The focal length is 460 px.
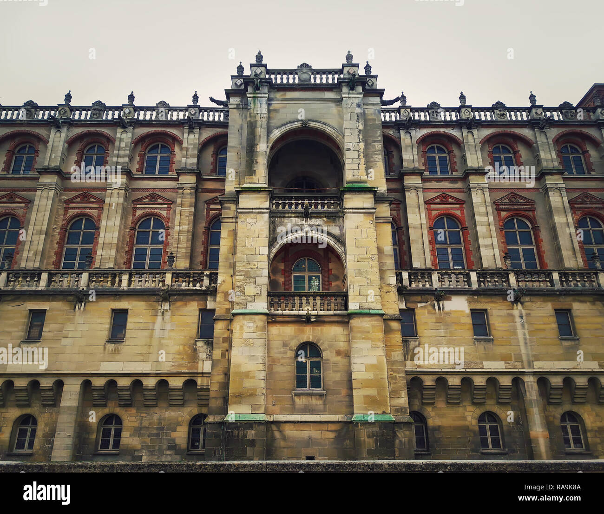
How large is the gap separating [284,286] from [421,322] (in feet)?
22.9

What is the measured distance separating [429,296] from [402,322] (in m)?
1.89

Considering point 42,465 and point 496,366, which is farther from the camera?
point 496,366

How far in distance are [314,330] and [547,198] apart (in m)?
18.2

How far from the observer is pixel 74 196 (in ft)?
92.7

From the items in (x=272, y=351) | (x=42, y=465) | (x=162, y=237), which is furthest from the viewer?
(x=162, y=237)

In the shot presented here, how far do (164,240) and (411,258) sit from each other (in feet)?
48.4

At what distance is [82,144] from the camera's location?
2950 centimetres

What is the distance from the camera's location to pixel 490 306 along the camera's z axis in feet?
75.0

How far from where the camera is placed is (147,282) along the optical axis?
23.3 m

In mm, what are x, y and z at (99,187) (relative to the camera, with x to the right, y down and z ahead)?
(-12594, -4328, 28344)

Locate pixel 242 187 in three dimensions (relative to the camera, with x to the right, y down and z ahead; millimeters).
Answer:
(-2823, -3299, 21750)

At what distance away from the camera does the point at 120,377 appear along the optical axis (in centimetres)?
2156

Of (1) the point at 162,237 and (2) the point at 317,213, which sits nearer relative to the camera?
(2) the point at 317,213

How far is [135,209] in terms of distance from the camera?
28.2 meters

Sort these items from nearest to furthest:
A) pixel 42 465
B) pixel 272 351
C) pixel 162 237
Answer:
pixel 42 465, pixel 272 351, pixel 162 237

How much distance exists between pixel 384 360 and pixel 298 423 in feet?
14.3

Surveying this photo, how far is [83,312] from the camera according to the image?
2264 centimetres

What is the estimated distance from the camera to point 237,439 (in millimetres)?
17594

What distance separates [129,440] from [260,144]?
15.4 m

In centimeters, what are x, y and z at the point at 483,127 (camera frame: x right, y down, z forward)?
(1188, -847, 2981)
